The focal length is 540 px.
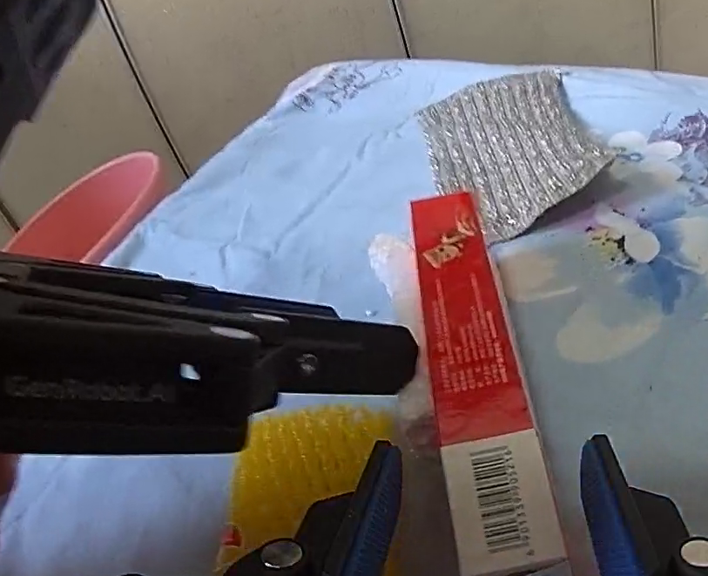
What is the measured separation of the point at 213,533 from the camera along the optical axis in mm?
172

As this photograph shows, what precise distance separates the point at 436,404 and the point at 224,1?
0.729 m

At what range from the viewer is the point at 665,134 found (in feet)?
0.764

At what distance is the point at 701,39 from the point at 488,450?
0.909m

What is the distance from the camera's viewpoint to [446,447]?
0.121 metres

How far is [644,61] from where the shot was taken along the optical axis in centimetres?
72.9

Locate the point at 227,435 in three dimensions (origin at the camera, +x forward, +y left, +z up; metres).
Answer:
(0.081, 0.021, -0.022)

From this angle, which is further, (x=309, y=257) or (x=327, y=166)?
(x=327, y=166)

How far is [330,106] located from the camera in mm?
379

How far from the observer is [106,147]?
0.807 metres

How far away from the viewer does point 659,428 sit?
0.140 meters

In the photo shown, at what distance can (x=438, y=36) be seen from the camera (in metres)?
0.719

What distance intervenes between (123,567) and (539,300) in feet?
0.633

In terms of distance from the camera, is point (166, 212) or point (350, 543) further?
point (166, 212)

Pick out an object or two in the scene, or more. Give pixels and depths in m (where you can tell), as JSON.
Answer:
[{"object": "yellow foam net", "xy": [296, 453]}, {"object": "silver mesh cloth", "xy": [513, 158]}, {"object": "long red carton", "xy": [478, 349], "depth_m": 0.138}, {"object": "pink bin", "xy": [86, 210], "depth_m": 0.500}]

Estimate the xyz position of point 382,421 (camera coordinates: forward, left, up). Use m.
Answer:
(0.169, -0.008, -0.043)

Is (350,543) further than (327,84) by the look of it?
No

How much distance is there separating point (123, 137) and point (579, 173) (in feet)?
2.578
